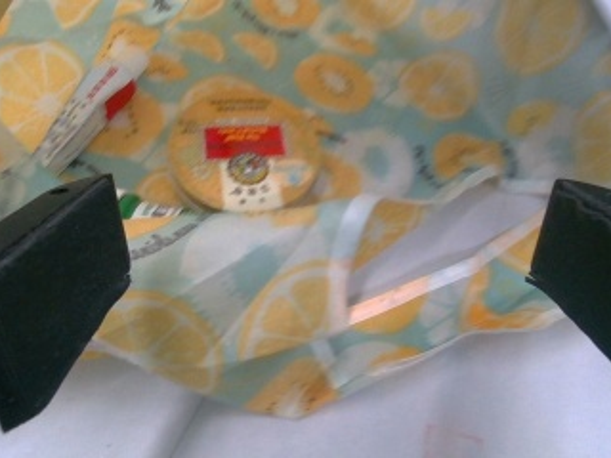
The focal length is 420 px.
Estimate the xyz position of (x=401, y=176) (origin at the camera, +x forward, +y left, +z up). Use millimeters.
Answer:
(225, -52, 28)

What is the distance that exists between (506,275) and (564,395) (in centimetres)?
5.9

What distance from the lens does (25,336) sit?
6.2cm

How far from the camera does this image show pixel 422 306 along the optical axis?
19.0 cm

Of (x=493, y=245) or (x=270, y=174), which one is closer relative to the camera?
(x=270, y=174)

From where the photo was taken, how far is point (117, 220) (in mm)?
84

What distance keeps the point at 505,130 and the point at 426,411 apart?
166mm

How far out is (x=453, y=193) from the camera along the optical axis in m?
0.219

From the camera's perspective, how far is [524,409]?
0.597 ft

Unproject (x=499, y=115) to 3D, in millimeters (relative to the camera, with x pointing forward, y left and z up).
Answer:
(246, -115, 67)

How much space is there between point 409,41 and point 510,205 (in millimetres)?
125

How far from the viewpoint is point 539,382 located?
0.618 feet

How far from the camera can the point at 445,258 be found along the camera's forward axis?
0.205 metres

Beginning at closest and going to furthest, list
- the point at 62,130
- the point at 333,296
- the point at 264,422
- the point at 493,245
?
the point at 333,296, the point at 264,422, the point at 62,130, the point at 493,245

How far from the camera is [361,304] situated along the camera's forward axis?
0.184 metres

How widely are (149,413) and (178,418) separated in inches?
0.43

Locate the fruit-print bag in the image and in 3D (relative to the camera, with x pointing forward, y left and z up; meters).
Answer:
(432, 86), at (0.261, -0.080, 0.089)

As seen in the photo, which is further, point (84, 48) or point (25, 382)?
point (84, 48)
